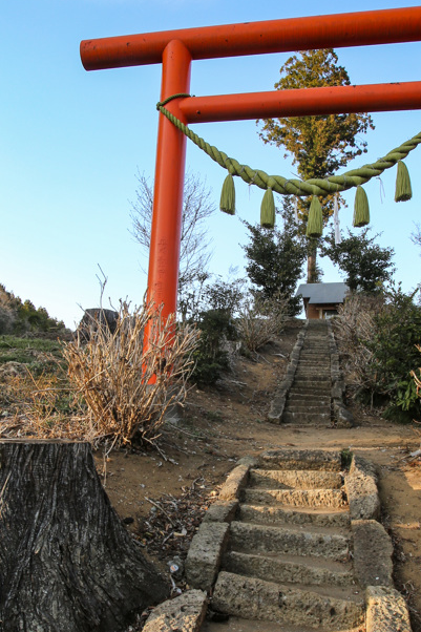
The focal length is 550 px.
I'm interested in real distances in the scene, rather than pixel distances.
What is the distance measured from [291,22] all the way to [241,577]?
6.24 meters

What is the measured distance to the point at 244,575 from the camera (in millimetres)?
3239

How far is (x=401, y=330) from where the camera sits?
8110mm

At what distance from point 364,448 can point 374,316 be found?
6.51 metres

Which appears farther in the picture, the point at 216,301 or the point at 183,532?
the point at 216,301

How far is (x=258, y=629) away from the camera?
2854 mm

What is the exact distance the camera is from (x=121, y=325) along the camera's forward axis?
15.9 feet

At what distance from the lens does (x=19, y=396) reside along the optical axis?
17.6 feet

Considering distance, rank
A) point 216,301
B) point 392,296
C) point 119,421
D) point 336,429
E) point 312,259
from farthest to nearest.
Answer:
point 312,259
point 216,301
point 392,296
point 336,429
point 119,421

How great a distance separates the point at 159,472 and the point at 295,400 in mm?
5605

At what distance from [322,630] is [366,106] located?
5806 millimetres

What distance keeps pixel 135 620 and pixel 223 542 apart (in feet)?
2.67

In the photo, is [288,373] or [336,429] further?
[288,373]

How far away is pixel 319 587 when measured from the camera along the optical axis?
3200 mm

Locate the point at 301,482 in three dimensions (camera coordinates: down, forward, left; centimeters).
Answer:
(139, 452, -76)

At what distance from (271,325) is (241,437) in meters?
8.84

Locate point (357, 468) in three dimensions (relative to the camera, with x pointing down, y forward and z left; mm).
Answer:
(1246, 4424, -1192)

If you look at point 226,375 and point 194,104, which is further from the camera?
point 226,375

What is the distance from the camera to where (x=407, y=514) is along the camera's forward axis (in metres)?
3.87

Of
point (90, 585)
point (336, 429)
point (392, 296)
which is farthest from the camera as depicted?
point (392, 296)

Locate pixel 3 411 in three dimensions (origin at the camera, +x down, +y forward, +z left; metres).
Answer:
(0.82, 4.66, 1.77)

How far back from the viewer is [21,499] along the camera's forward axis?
8.54 ft

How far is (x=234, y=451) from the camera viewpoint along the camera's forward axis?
5.60 meters
